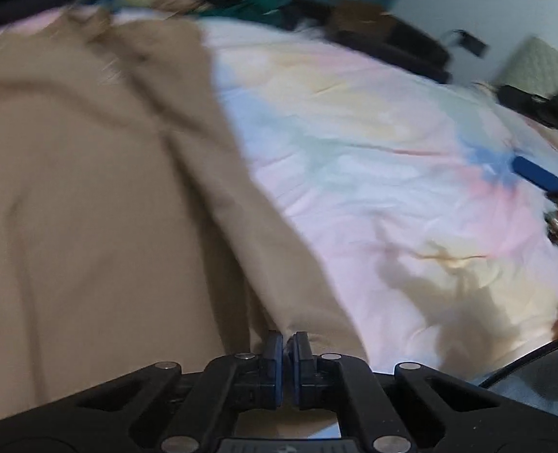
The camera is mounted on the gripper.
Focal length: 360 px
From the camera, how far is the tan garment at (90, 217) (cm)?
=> About 24.4 centimetres.
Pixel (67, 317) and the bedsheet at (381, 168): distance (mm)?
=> About 421 millimetres.
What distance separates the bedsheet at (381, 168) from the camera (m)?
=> About 0.481 metres.
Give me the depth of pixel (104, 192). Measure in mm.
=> About 266 millimetres.
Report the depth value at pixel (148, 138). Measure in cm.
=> About 32.8 centimetres.
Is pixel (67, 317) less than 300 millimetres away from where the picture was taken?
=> Yes.
